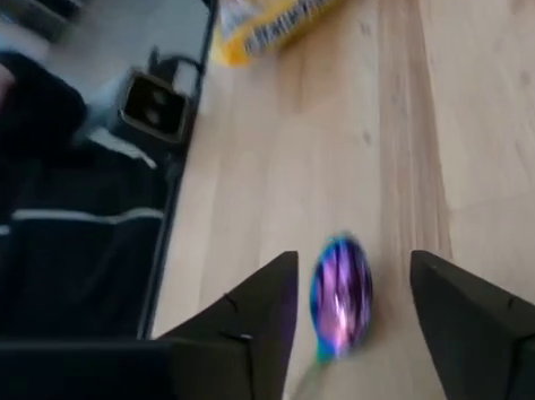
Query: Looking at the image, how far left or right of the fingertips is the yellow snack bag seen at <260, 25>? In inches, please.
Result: left by 1.7in
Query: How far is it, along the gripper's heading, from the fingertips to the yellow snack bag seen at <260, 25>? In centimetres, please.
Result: approximately 12.7cm
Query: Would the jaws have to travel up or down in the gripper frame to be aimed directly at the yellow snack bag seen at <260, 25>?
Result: up
